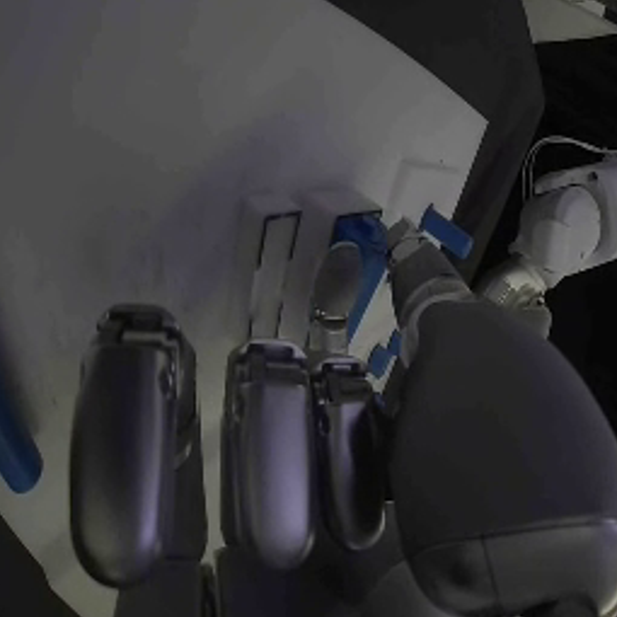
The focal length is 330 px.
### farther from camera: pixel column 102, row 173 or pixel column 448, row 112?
Pixel column 448, row 112

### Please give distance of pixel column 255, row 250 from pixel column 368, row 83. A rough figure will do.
0.08m

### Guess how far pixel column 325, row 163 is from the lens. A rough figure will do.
0.14m

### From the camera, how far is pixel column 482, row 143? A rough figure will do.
0.31m

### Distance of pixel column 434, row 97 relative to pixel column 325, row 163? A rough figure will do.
0.10m

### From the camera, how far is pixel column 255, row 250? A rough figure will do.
0.13m

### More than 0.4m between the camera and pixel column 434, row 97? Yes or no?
No

